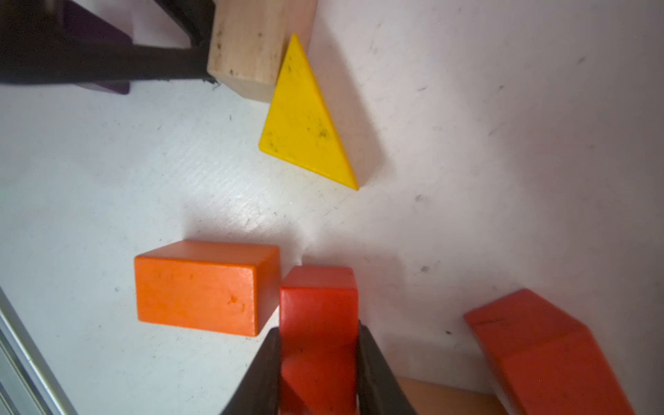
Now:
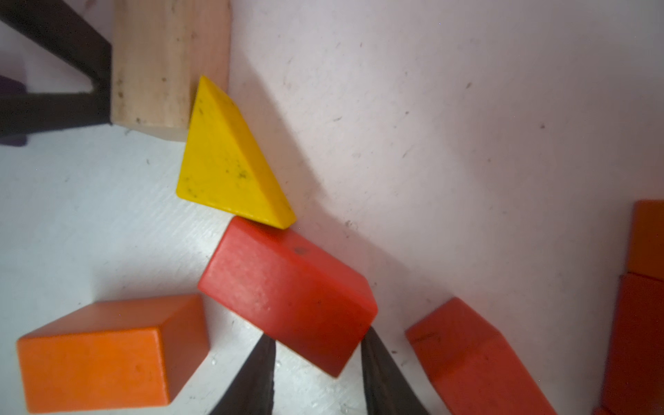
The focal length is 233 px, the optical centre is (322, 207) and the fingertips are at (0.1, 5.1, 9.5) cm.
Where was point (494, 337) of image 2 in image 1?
[578, 329]
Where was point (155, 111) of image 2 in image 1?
[248, 65]
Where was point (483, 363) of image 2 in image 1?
[561, 354]
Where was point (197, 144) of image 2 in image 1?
[282, 100]
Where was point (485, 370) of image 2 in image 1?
[562, 361]
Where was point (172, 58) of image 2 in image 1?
[270, 14]
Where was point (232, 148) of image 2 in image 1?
[316, 106]
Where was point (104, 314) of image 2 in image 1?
[199, 249]
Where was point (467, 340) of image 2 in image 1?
[542, 329]
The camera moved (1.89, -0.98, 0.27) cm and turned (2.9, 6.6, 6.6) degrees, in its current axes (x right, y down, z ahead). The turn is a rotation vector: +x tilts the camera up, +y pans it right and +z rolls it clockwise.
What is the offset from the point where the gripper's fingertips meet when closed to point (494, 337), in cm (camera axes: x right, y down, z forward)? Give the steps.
In image 1: (578, 329)
Lens distortion: small
Corrected for the turn = (578, 329) rotated by (-2.9, -6.6, -6.6) degrees = (541, 303)
Disparity in x = 541 − 494 = 47 px
Pixels from centre = 541 − 322 = 219 px
Depth = (focal length × move right − pixels from centre × move ahead) ÷ disparity = (233 × 1.89 − 219 × 0.27) ÷ 47 = (440.37 − 59.13) ÷ 47 = 381.24 ÷ 47 = 8.1 cm
Right of the camera ≈ 6.0 cm
Down from the camera ≈ 4.2 cm
Offset = (right, down, depth) − fingertips = (6.0, 4.2, 8.1) − (0.1, 5.1, 9.5) = (5.9, -0.9, -1.4) cm
Between the fingers? no
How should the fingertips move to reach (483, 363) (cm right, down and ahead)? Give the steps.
In image 1: (561, 354)
Lens distortion: small
Corrected for the turn = (561, 354) rotated by (-2.9, -6.6, -6.6) degrees = (531, 329)
Disparity in x = 531 − 483 = 48 px
Pixels from centre = 531 − 322 = 209 px
Depth = (focal length × move right − pixels from centre × move ahead) ÷ disparity = (233 × 1.89 − 209 × 0.27) ÷ 48 = (440.37 − 56.43) ÷ 48 = 383.94 ÷ 48 = 8.0 cm
Right of the camera ≈ 5.6 cm
Down from the camera ≈ 5.0 cm
Offset = (right, down, depth) − fingertips = (5.6, 5.0, 8.0) − (0.1, 5.1, 9.5) = (5.5, -0.1, -1.5) cm
Between the fingers? no
